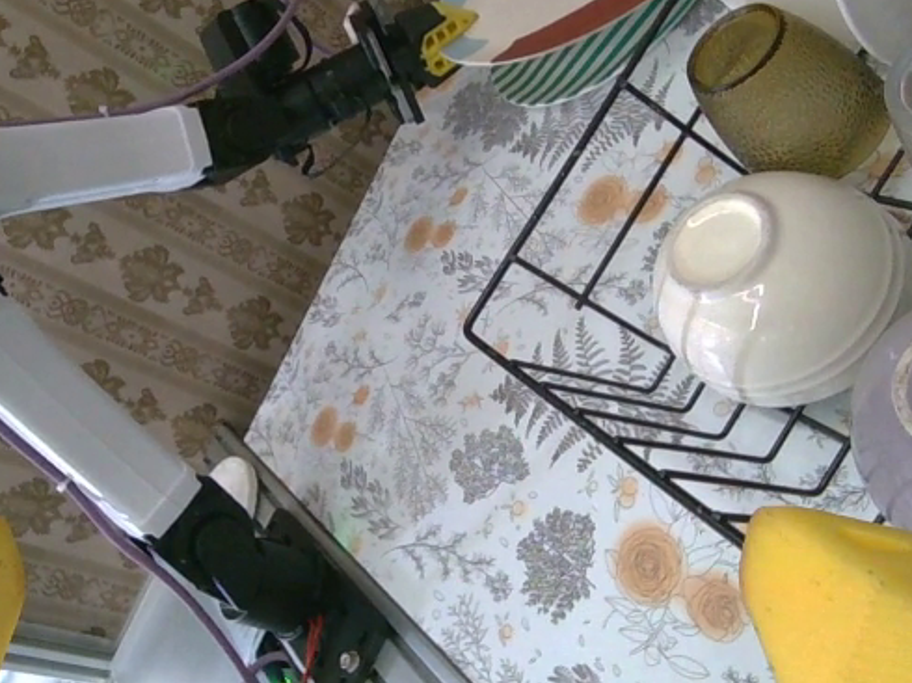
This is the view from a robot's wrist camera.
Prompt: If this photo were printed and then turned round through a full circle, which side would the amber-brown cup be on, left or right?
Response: right

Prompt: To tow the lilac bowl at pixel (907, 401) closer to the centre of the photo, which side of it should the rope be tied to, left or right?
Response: left

